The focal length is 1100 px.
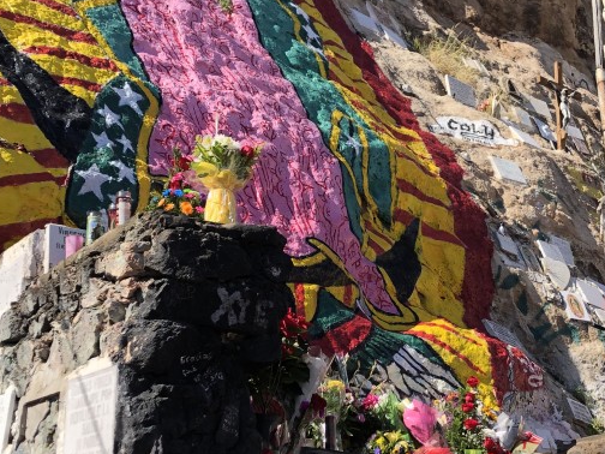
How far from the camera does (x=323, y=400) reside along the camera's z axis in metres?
6.10

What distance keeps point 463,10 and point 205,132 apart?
11792mm

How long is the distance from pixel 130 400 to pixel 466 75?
16638mm

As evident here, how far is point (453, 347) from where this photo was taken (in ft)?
40.0

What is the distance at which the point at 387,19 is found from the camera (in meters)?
20.4

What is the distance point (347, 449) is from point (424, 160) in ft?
29.1

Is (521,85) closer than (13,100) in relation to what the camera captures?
No

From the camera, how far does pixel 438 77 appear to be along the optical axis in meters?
19.7

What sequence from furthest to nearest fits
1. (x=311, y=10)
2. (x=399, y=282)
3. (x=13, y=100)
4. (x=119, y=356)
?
(x=311, y=10) → (x=399, y=282) → (x=13, y=100) → (x=119, y=356)

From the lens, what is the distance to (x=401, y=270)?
1382cm

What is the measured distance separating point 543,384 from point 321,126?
4.51 meters

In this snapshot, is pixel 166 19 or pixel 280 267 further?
pixel 166 19

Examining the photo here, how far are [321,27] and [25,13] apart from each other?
619 centimetres

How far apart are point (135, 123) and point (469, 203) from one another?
567 centimetres

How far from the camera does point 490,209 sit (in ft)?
53.6

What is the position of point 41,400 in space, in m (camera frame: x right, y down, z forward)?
(-1.31, 0.87, 5.55)

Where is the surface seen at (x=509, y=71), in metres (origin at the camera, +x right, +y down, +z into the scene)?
(4.21, -3.16, 22.12)

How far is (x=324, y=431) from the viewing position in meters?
7.26

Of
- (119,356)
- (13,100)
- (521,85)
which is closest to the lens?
(119,356)

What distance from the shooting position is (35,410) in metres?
5.62

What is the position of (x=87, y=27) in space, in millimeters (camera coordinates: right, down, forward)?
(-2527, -2347, 12957)

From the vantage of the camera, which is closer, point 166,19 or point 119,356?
point 119,356

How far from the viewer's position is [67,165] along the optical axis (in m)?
10.9
